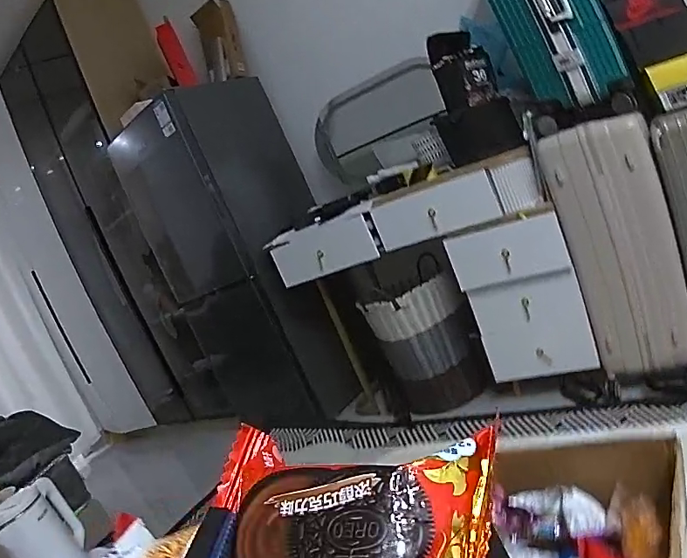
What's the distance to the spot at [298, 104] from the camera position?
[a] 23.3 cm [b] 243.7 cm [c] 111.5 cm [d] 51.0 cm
b
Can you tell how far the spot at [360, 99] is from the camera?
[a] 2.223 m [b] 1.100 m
a
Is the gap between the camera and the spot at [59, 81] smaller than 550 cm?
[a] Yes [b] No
a
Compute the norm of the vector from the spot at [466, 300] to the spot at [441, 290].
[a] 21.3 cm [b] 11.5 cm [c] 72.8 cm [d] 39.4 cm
b
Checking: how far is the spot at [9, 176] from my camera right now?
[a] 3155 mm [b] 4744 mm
a
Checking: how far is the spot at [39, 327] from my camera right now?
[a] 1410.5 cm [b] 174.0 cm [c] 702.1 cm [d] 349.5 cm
d
